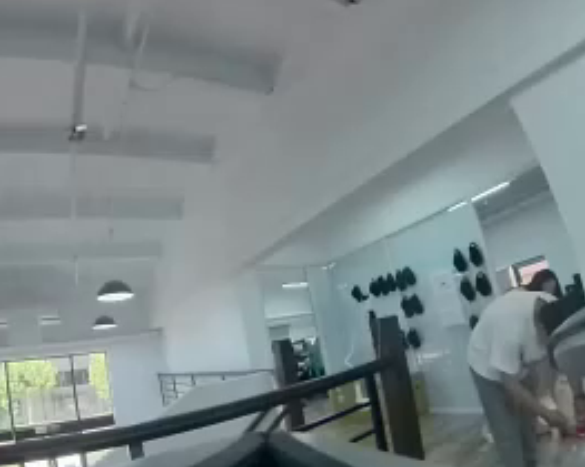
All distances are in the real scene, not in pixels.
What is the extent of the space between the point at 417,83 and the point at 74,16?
2378mm

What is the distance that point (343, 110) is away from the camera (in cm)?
239.3

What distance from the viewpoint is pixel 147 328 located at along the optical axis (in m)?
6.212

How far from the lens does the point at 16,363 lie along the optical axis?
15.828 ft

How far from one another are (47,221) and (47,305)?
2.110m

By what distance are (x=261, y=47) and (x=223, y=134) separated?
134.0cm

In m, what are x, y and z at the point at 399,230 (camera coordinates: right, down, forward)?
(1.349, -0.054, 4.213)

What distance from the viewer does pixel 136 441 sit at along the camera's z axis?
110.6 centimetres

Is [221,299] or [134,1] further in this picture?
[221,299]

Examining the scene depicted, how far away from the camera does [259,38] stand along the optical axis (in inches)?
105.52

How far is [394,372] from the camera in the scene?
6.606 ft

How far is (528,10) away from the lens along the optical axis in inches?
49.67

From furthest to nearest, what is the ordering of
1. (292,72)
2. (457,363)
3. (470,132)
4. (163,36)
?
(457,363), (292,72), (163,36), (470,132)

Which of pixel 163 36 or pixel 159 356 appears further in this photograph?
pixel 159 356

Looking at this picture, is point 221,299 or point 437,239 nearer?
point 437,239

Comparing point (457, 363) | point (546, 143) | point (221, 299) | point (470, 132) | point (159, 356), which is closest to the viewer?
point (546, 143)

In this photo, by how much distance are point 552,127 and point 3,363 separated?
8.008 metres

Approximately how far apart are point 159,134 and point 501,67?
3.362 m

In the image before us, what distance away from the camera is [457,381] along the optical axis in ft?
11.502

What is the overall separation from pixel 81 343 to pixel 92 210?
2850 millimetres

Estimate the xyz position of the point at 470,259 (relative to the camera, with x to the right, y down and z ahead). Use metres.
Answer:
(1.934, 0.249, 3.476)

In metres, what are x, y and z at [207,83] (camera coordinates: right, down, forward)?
(-0.719, -1.335, 2.807)

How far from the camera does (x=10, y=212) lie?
372.7 centimetres
